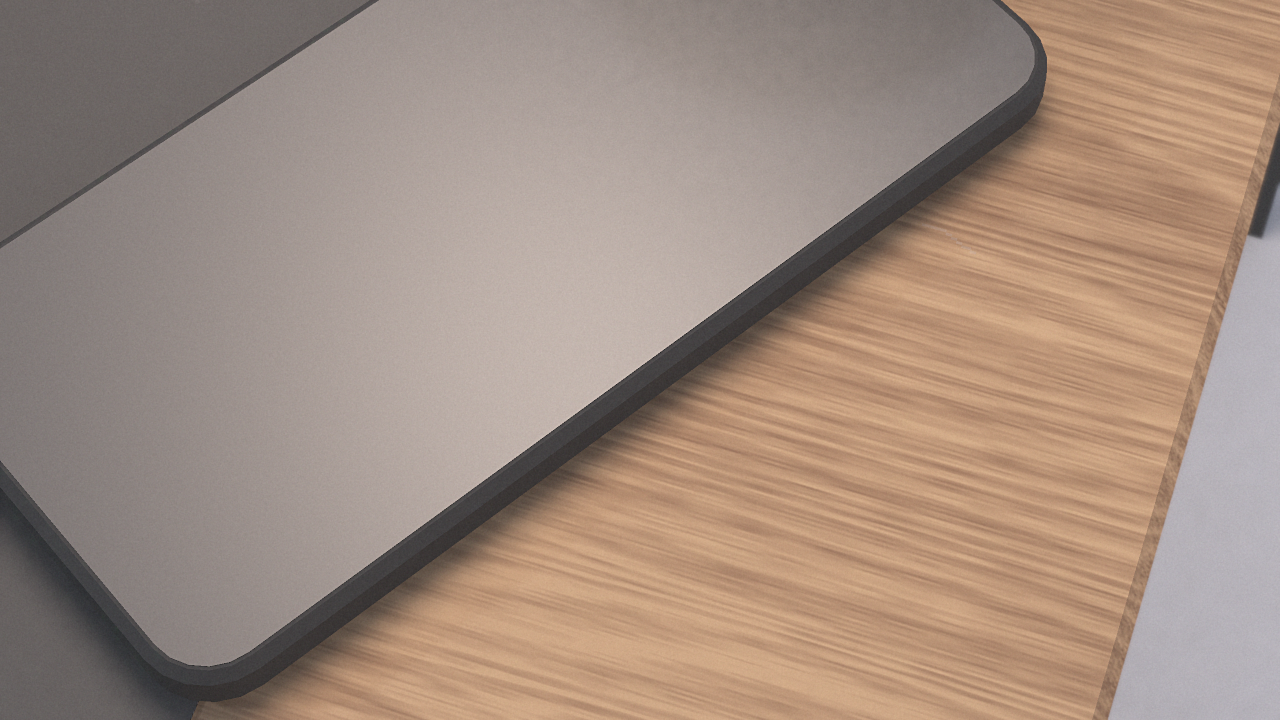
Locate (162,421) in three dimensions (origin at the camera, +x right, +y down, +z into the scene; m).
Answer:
(-0.064, 0.008, 0.415)

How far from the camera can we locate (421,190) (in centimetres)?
43.3

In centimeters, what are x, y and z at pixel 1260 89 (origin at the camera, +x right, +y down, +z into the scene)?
(9.1, -4.0, 45.2)

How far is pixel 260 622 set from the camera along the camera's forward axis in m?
0.399

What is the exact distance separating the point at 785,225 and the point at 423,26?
62mm

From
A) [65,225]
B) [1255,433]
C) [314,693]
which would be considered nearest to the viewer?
[314,693]

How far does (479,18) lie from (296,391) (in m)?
0.067

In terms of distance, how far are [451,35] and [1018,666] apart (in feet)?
0.406

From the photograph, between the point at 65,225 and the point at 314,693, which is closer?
the point at 314,693

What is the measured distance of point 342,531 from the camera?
406 millimetres

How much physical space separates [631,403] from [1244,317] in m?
0.779

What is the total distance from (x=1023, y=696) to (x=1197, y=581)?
0.721 meters

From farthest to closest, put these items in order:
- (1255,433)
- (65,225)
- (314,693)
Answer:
(1255,433)
(65,225)
(314,693)

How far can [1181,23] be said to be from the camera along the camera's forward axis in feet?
1.502

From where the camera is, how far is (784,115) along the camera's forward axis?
439 millimetres

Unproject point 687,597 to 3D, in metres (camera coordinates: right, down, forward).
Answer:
(0.006, 0.032, 0.410)

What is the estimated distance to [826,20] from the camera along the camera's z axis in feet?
1.469

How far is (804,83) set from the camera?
442 mm

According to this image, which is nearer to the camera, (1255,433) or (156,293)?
(156,293)

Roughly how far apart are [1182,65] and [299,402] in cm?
14.0

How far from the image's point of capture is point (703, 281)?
0.425 metres

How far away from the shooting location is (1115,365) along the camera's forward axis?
1.405 feet
